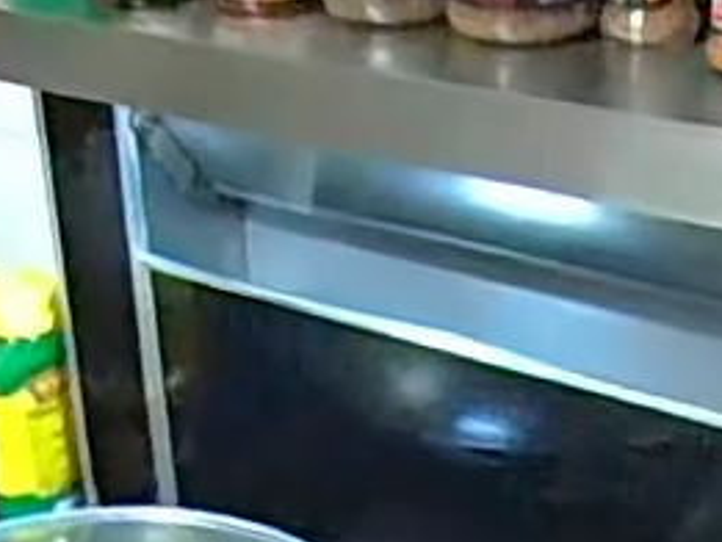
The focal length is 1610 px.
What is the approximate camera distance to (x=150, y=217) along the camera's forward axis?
3.133 feet

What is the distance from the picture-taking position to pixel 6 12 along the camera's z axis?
842 millimetres

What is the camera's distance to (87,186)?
3.158 feet

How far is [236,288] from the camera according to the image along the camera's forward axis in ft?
3.228

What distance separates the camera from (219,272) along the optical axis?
1.006 m

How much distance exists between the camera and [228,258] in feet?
3.327

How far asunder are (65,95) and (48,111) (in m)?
0.047

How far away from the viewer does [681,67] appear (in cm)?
66.1

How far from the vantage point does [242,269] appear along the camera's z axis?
102.3cm

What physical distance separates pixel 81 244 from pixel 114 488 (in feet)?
0.564

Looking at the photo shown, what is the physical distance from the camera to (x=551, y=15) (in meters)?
0.663

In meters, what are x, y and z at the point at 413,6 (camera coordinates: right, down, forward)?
(0.023, -0.115, 0.702)

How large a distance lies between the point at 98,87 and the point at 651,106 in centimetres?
36.7

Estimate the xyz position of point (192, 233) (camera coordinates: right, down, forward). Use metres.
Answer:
(-0.103, -0.023, 0.983)

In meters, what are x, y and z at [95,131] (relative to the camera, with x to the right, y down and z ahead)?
(-0.155, -0.081, 0.941)
